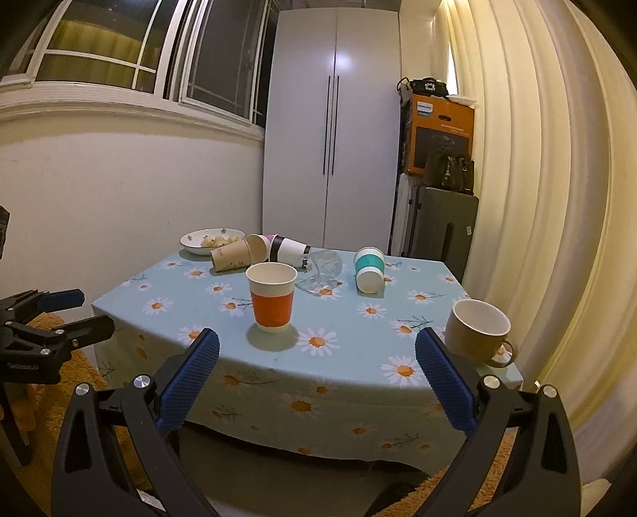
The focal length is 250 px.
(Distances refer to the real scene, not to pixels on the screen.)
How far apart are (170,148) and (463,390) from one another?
1.139m

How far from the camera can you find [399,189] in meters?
1.623

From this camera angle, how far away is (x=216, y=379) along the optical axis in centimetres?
31.4

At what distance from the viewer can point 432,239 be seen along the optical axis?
125.4cm

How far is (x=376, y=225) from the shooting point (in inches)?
70.46

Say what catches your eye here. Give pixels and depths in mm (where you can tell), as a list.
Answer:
- tan mug (476, 332): 258 mm
- clear glass (325, 268)

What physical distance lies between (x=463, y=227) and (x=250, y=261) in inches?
46.57

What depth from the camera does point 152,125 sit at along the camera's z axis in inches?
26.50

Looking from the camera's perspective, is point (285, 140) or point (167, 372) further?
point (285, 140)

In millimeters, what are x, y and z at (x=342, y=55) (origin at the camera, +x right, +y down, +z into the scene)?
(201, -1593, 1344)

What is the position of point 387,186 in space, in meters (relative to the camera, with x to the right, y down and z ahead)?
(0.527, -0.566, 1.672)

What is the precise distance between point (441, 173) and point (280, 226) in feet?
4.137

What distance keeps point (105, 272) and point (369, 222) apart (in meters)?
1.664

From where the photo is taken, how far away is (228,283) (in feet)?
1.641

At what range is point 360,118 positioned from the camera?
1524 mm

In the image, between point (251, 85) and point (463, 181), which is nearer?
point (463, 181)

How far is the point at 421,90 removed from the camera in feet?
3.739

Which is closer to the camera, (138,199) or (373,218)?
(138,199)
